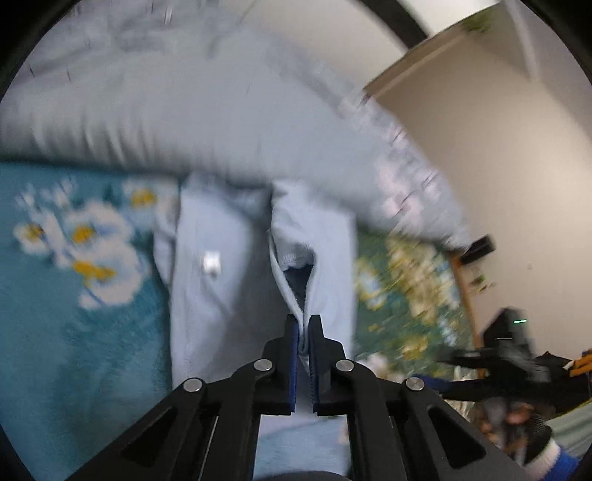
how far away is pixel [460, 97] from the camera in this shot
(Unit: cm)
About 154.8 cm.
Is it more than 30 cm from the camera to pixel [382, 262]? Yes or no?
Yes.
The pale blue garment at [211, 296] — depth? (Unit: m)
About 0.186 m.
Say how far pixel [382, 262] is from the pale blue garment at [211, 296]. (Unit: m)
About 0.342 m.
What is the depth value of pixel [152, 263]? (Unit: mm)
About 184 mm.
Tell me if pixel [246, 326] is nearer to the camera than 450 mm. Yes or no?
Yes.
